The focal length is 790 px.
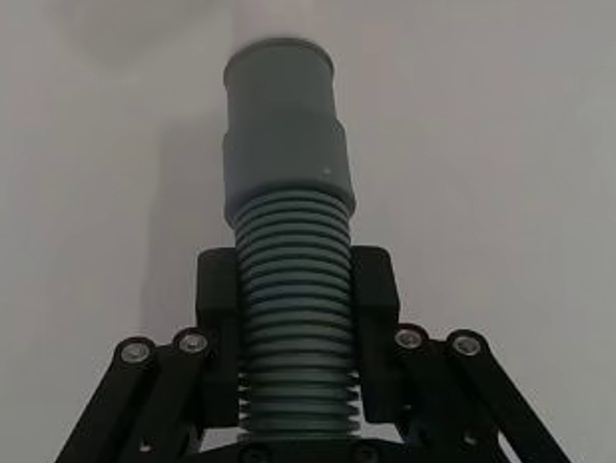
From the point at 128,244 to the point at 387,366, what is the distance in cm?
6.2

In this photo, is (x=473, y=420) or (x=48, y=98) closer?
(x=473, y=420)

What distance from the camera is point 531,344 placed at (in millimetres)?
165

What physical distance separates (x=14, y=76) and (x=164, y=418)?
101 mm

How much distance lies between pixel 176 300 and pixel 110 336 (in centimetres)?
1.5

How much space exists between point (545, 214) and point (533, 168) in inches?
0.48

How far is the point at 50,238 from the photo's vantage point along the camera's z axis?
0.553 ft

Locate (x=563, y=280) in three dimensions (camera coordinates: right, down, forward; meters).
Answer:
(0.055, 0.010, 0.173)

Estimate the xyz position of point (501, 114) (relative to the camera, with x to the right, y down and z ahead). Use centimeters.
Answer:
(4.7, -2.8, 19.2)

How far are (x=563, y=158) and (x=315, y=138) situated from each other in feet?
0.216

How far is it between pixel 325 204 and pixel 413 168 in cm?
3.4

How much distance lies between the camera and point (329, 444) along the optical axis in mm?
112

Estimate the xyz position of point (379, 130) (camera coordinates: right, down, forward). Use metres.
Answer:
(0.017, -0.024, 0.185)

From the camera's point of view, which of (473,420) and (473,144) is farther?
(473,144)

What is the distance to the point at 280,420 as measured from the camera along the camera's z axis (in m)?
0.143

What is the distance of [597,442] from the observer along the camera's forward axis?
0.158 m

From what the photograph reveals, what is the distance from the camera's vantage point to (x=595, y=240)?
179mm

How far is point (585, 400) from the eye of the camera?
0.161 metres

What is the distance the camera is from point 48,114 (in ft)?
0.596

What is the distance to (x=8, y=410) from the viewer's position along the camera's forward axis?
0.153m
